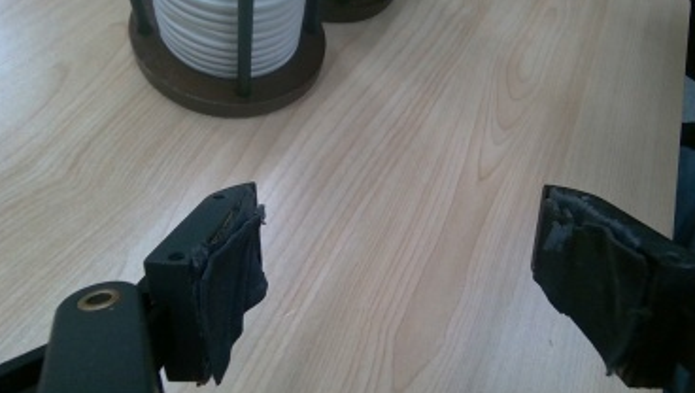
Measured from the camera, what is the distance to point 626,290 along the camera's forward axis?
2.72 inches

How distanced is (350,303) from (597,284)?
4.98 inches

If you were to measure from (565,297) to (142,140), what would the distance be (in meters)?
0.197

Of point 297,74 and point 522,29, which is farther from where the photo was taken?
point 522,29

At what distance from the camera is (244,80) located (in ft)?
0.672

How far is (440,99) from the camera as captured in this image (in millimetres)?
263

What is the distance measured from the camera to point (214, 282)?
0.073 metres

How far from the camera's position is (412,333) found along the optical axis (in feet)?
0.619

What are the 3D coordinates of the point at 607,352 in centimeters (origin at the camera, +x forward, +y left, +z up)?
(7.3, -4.8, -2.9)

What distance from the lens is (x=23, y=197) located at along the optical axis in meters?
0.180

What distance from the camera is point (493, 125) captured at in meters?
0.262

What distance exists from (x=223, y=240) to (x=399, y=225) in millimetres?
146

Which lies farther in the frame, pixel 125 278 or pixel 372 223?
pixel 372 223

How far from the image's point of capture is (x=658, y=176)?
274 millimetres

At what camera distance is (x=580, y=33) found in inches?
13.08

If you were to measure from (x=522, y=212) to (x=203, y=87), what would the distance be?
18.9 cm

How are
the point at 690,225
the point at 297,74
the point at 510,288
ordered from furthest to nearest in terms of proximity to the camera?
the point at 690,225 > the point at 297,74 > the point at 510,288

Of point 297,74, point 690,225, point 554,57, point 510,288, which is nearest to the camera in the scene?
point 510,288

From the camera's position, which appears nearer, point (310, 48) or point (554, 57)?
point (310, 48)

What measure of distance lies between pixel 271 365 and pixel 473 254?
115mm

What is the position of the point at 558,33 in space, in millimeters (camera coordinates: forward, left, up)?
(324, -168, 131)

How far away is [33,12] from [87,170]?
0.107 m

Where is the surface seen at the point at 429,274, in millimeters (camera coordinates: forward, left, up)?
(204, -41, -39)
